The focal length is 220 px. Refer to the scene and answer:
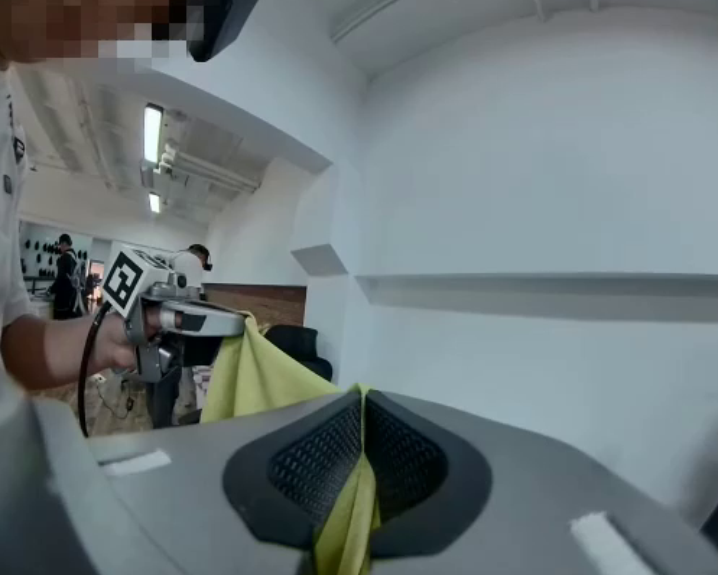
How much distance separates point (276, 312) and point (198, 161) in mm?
2076

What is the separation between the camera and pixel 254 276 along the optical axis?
227.9 centimetres

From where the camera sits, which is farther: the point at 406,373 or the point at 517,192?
the point at 406,373

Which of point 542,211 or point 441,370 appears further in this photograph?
point 441,370

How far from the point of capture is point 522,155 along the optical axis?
0.632m

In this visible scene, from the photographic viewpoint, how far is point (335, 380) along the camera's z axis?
1100mm

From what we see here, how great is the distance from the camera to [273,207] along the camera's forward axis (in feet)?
7.227

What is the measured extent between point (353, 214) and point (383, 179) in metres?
0.254

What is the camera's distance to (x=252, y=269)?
2.372 m

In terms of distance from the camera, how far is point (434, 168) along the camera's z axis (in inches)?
35.34

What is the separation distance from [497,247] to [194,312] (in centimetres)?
84.4

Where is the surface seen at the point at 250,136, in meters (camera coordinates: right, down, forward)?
(-0.577, -0.788, 0.945)

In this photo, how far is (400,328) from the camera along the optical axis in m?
1.097

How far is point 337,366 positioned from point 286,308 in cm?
103.3

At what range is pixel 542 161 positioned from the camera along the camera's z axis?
1.898 ft

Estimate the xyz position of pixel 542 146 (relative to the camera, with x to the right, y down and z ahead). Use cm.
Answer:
(68.9, -53.8, 57.5)

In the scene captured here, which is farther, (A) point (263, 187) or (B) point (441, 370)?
(A) point (263, 187)

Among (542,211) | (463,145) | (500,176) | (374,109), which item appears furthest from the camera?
(374,109)

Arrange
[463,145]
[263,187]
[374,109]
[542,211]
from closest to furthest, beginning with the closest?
[542,211], [463,145], [374,109], [263,187]

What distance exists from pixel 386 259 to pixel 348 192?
1.443 feet

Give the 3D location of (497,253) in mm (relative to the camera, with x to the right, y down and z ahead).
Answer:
(492, -121, 682)

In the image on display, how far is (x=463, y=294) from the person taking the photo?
0.901m

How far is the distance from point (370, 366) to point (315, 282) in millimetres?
604
